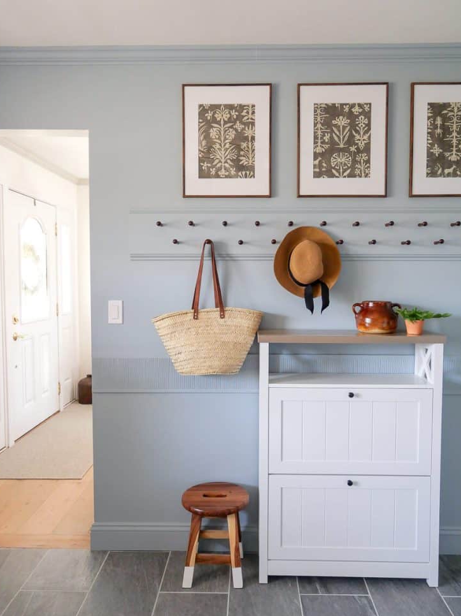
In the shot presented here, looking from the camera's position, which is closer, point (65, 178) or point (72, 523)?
point (72, 523)

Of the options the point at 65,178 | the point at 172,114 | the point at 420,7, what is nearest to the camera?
the point at 420,7

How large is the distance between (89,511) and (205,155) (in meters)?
2.08

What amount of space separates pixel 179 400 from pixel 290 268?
852mm

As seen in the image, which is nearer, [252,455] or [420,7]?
[420,7]

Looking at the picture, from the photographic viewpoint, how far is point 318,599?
184cm

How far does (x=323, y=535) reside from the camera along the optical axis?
6.33 feet

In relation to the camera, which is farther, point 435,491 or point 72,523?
point 72,523

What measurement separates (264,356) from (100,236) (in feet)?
3.29

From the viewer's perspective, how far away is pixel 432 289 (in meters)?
2.13

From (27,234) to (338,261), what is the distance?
9.62 feet

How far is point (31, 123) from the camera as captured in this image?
7.07 ft

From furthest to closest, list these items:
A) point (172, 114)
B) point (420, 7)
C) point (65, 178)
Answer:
1. point (65, 178)
2. point (172, 114)
3. point (420, 7)

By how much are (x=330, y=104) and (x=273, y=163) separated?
1.26 ft

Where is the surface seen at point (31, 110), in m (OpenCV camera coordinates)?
(-0.97, -0.97, 2.16)

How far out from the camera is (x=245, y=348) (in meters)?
1.98

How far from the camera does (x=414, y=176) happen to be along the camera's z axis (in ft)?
6.85

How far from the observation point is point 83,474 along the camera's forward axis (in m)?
3.02

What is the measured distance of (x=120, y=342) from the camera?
2203 mm

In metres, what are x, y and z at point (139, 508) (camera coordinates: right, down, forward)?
(-0.45, 1.00, 2.21)

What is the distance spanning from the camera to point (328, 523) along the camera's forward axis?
1.92 metres

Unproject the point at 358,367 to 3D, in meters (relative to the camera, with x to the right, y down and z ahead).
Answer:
(0.63, 0.29, 2.15)

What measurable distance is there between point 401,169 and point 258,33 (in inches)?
35.9
